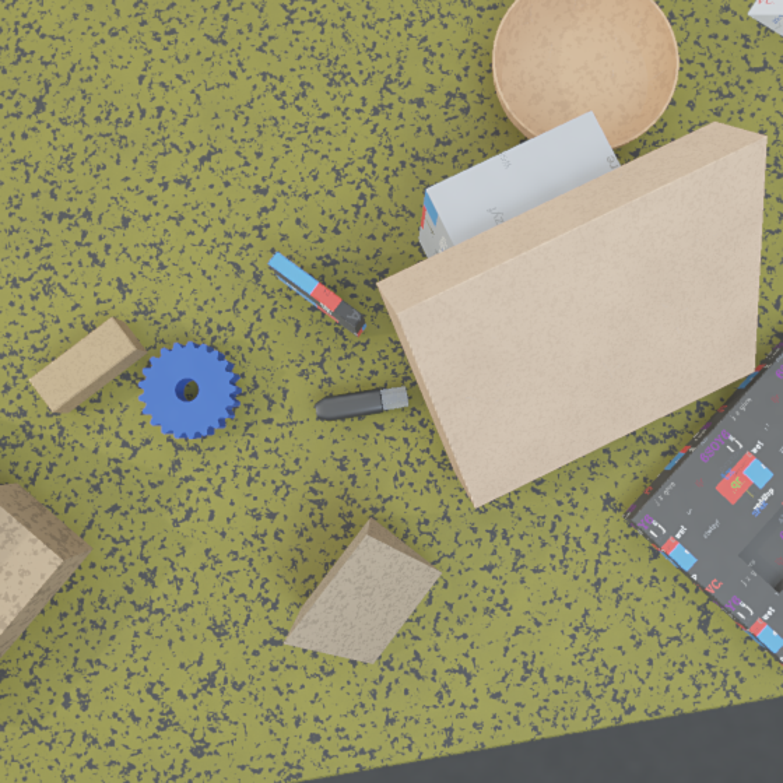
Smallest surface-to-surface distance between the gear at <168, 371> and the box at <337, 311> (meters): 0.06 m
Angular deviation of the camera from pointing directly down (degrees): 4 degrees
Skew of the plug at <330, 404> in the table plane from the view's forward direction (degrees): 81 degrees
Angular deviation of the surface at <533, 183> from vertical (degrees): 90 degrees
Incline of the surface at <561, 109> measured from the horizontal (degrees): 0 degrees
